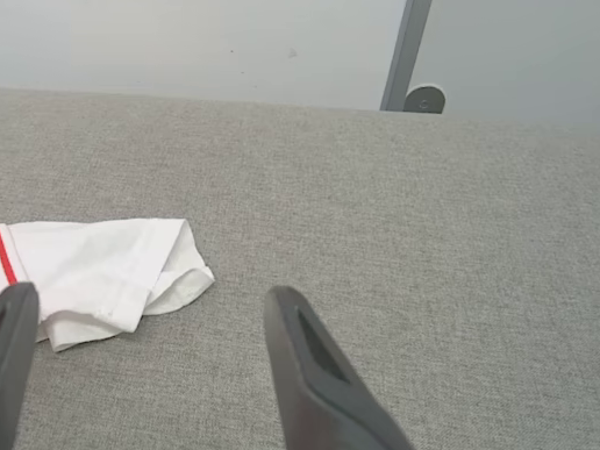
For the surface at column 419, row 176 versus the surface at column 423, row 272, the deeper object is the surface at column 419, row 176.
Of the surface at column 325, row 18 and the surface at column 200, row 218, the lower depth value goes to the surface at column 200, row 218.
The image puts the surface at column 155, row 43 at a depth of 23.9 in.
